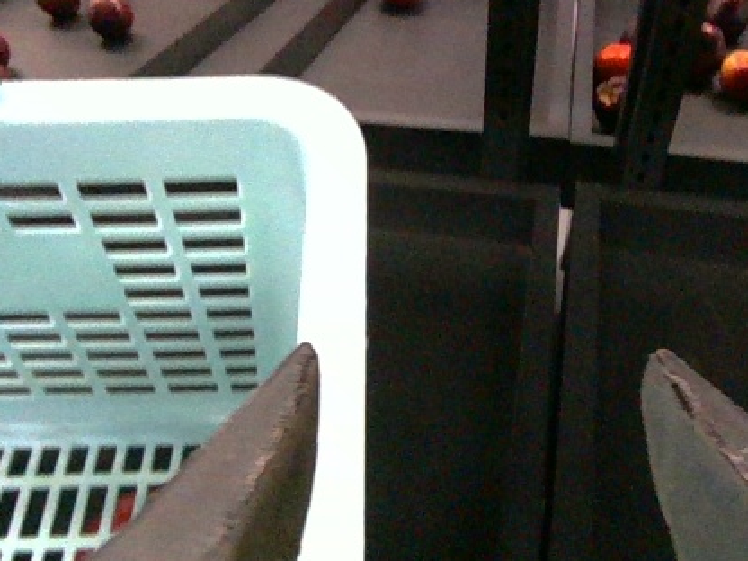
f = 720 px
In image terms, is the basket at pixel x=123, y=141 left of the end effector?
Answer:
Yes
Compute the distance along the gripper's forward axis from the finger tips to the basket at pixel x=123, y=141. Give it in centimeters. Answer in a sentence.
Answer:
In the pointing direction, the distance still to close between the jaws and the basket at pixel x=123, y=141 is 13.7 centimeters.
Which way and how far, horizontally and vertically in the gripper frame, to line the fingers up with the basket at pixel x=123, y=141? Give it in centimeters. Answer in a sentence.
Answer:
Aligning the claw with the basket at pixel x=123, y=141 in the end effector's frame takes 10.8 centimeters to the left and 2.7 centimeters down.
